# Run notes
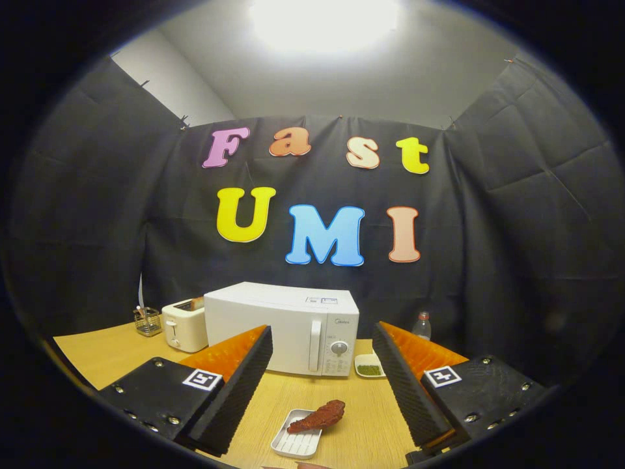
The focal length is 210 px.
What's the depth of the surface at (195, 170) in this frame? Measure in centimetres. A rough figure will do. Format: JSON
{"answer_cm": 110}
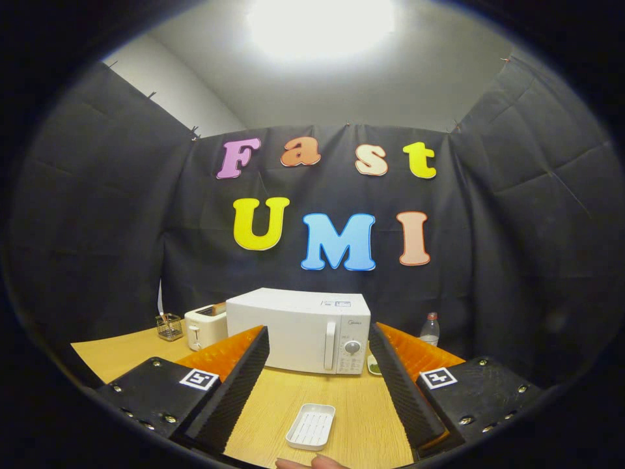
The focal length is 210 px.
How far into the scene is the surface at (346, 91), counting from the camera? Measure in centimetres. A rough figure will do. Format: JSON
{"answer_cm": 186}
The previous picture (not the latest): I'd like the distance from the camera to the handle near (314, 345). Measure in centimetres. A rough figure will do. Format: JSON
{"answer_cm": 44}
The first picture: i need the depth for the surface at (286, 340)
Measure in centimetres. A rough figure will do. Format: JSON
{"answer_cm": 46}
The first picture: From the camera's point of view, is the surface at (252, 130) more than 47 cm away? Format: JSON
{"answer": true}
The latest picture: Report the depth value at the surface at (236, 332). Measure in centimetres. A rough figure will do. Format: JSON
{"answer_cm": 52}
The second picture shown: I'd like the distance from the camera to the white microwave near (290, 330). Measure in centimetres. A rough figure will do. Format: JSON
{"answer_cm": 50}
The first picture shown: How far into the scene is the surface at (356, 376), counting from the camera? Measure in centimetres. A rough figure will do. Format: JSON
{"answer_cm": 44}
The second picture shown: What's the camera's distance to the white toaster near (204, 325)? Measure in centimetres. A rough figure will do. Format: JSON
{"answer_cm": 54}
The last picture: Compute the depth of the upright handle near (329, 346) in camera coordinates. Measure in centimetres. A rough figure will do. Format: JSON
{"answer_cm": 47}
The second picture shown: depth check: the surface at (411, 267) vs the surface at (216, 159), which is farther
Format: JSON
{"answer": "surface at (216, 159)"}
